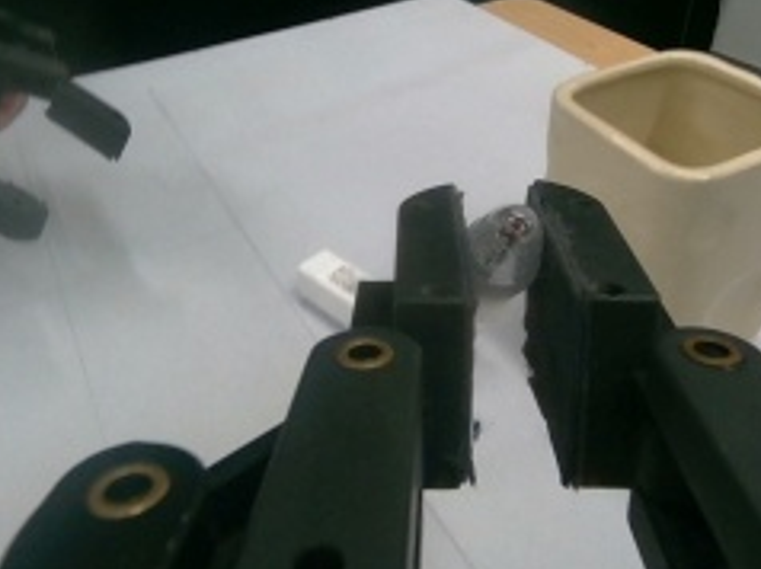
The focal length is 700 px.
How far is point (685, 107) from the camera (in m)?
0.30
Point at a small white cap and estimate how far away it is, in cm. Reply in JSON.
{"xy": [327, 279], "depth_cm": 31.2}
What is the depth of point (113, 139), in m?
0.34
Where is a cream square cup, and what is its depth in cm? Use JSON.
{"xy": [692, 183], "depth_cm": 21.8}
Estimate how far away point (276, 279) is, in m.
0.34
